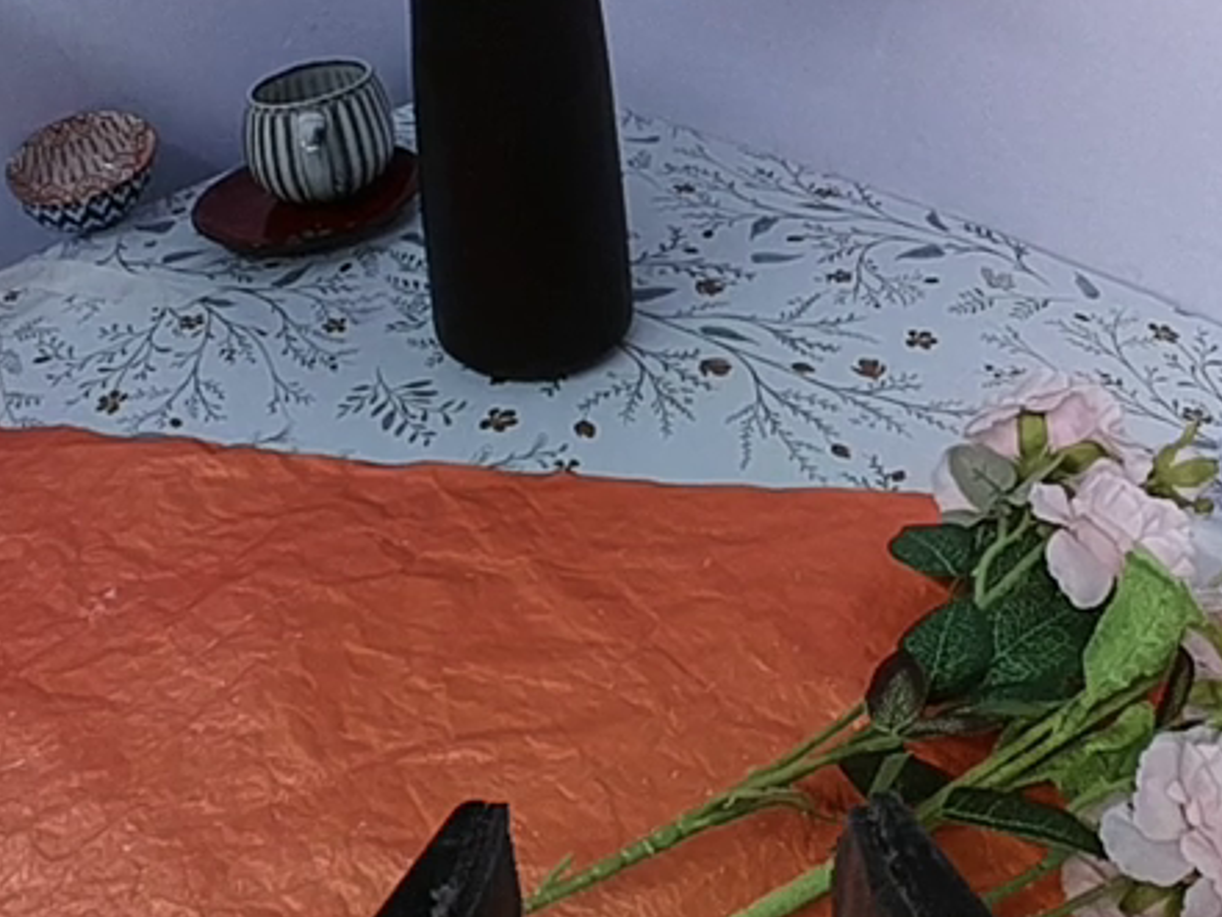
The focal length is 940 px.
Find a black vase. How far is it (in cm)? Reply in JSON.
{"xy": [514, 103], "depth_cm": 36.6}
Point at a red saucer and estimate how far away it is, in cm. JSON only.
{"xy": [236, 214], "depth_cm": 56.2}
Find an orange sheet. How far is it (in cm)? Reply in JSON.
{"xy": [126, 732], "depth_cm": 26.8}
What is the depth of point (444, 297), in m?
0.428
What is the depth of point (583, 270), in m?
0.417
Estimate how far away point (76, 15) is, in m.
0.573
